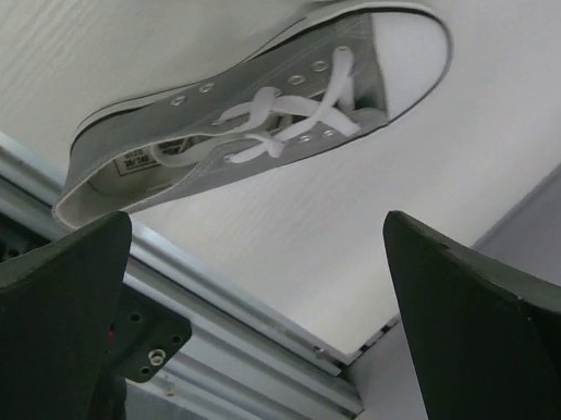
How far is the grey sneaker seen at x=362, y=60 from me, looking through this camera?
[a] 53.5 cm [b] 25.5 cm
[b]
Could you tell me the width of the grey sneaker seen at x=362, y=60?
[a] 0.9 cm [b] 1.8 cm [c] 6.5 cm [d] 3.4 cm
[c]
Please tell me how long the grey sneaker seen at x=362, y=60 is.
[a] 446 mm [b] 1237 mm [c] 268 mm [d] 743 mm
[c]
